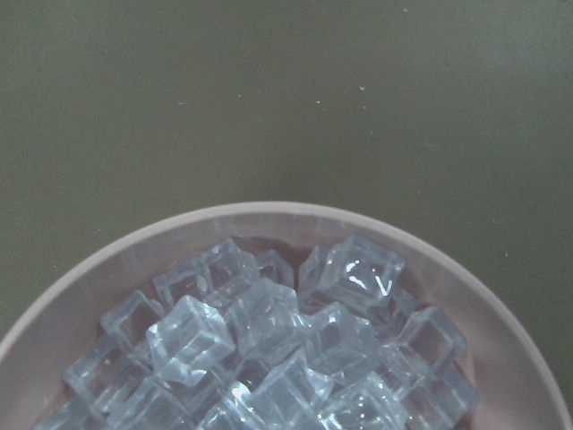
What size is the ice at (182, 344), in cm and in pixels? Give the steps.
Physical span ≈ 3.5 cm
Edges: (154, 369), (220, 313)
Span in the image = sqrt((220 - 154)^2 + (369 - 313)^2) = 87 px
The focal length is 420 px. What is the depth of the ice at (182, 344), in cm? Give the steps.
Depth = focal length * physical span / span in the image = 420 * 3.5 / 87 = 16.9 cm
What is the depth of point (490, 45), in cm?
22.9
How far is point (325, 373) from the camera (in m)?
0.165
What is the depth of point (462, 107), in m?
0.229
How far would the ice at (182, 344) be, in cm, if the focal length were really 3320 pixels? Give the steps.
Depth = focal length * physical span / span in the image = 3320 * 3.5 / 87 = 133.6 cm
